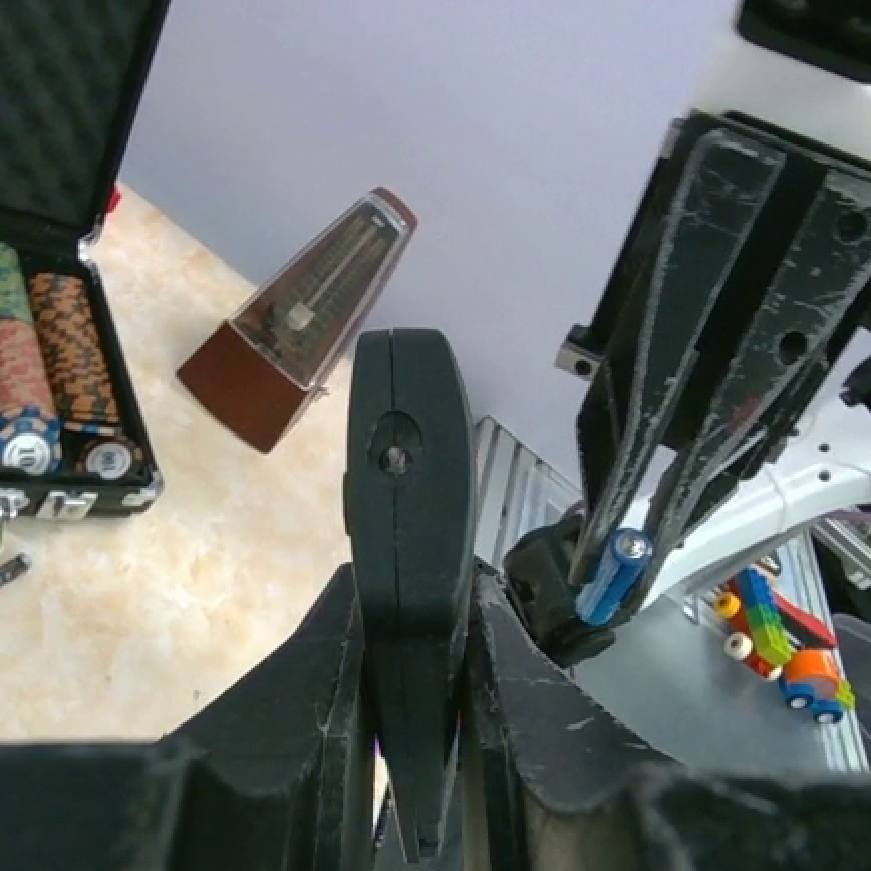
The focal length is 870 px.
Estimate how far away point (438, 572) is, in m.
0.10
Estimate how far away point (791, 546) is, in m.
1.18
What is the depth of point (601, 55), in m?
0.69
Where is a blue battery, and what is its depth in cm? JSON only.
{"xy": [629, 550], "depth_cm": 22.5}
